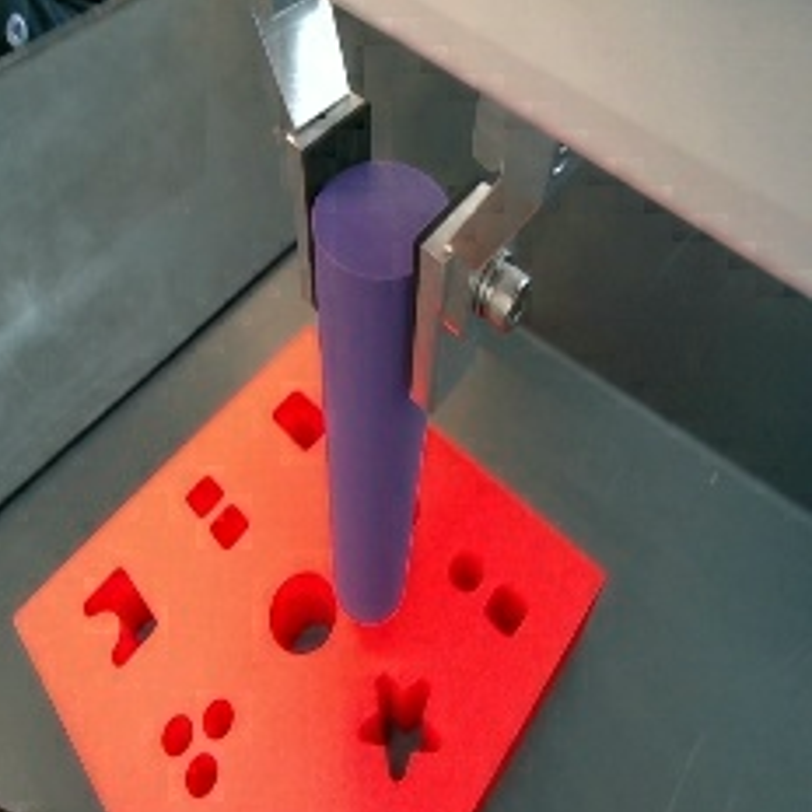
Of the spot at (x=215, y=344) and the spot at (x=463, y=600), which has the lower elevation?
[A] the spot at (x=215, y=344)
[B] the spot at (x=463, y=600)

A

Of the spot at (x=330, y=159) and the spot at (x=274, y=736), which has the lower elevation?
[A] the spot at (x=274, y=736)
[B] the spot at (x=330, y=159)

A

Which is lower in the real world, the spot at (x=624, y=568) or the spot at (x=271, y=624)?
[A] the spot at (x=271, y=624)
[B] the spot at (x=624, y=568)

B

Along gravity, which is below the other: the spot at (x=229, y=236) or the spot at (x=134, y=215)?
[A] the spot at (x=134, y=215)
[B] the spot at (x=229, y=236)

B

